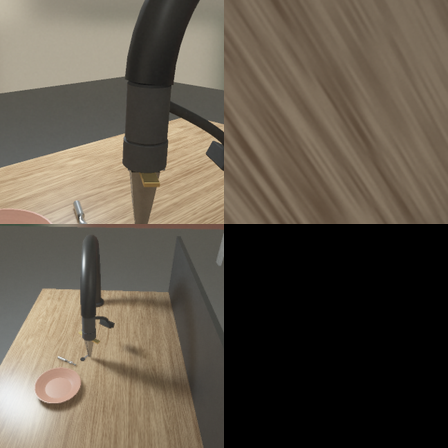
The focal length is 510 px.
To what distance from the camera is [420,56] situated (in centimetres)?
11.9

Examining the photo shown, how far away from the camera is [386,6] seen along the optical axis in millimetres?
115

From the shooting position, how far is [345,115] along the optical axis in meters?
0.122

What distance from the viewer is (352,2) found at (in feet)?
0.372
